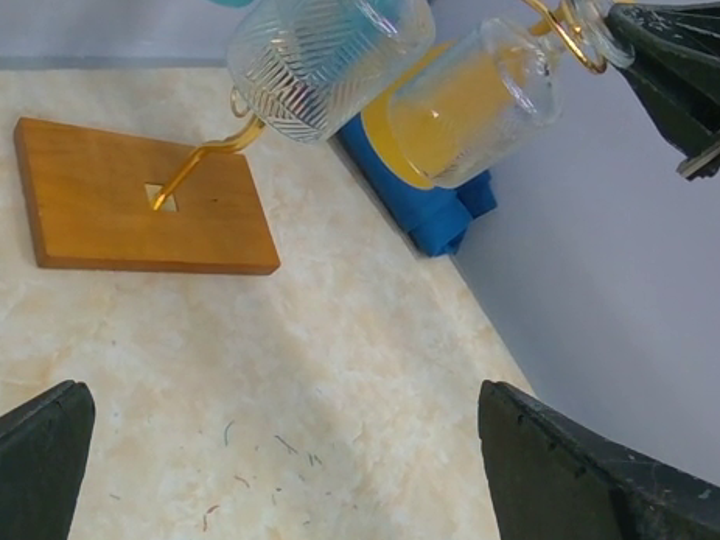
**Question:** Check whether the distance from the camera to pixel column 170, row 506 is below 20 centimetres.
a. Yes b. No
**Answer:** b. No

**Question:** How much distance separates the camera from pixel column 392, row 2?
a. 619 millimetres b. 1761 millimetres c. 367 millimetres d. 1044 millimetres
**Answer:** c. 367 millimetres

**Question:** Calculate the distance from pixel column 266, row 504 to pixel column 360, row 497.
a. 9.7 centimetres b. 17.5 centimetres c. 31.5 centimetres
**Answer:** a. 9.7 centimetres

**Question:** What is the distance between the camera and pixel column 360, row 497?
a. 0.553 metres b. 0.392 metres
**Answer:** a. 0.553 metres

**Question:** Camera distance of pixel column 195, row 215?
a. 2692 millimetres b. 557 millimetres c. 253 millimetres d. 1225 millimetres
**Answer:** b. 557 millimetres

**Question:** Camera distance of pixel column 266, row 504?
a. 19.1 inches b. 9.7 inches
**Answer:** a. 19.1 inches

